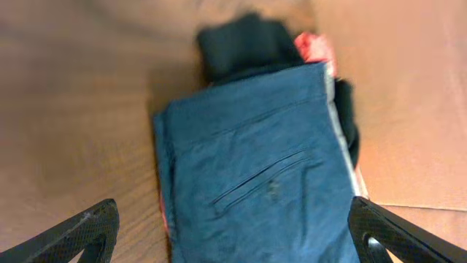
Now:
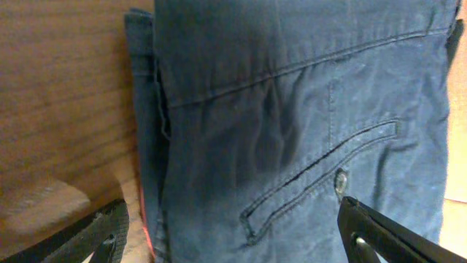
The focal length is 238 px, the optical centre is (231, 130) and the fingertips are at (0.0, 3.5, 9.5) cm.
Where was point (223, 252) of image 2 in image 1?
[202, 221]
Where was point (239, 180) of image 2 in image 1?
[209, 185]
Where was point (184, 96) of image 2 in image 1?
[180, 148]
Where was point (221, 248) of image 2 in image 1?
[200, 219]
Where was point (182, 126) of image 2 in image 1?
[179, 161]
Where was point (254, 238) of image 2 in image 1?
[218, 215]
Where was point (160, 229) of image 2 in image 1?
[171, 213]
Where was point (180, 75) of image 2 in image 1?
[178, 138]
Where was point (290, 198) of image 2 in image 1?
[240, 196]
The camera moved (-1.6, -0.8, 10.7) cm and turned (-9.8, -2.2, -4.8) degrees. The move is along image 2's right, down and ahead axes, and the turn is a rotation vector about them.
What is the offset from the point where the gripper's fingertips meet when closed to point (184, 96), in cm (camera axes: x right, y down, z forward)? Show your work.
Same point in image 1: (180, 148)
Lens distortion: small
Without the rotation = (180, 148) rotated by (9.8, 2.2, 4.8) degrees = (190, 103)
Disparity in y = 103 - 96 = 7 px, too small to triangulate
Depth ~ 9.8 cm
Right of the camera = (x - centre x) * depth / focal length = (184 - 231) * 9.8 / 238 = -1.9 cm
Down from the camera = (y - centre y) * depth / focal length = (96 - 130) * 9.8 / 238 = -1.4 cm
From the fingertips = (right, down, depth) - fingertips = (-1.9, -1.4, 9.8) - (0.0, 3.5, 9.5) = (-1.9, -4.9, 0.3) cm
Between the fingers? no
